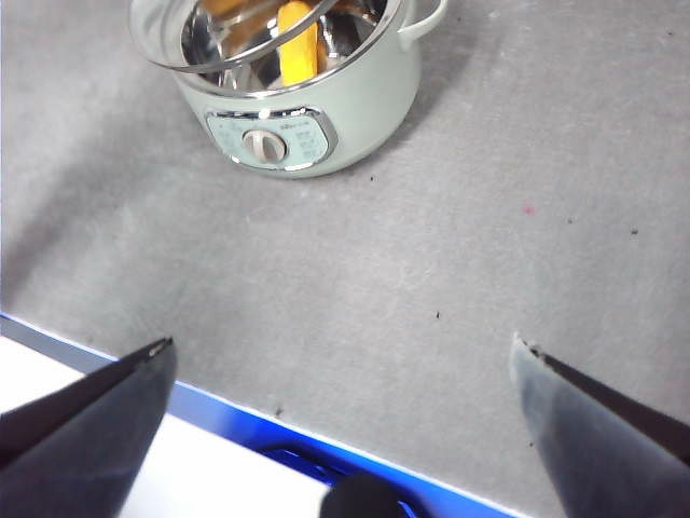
Operator: Sideways distance, fingertips to the pot at [356, 108]?
Robot: Centering the tool tip on the pot at [356, 108] calls for a sideways translation of 0.3 centimetres to the right.
Operator: How far forward of the tool tip is the pot at [356, 108], along the tool axis?
Robot: Counting only the direction the gripper points, the pot at [356, 108] is ahead of the jaw tips by 34.1 centimetres.
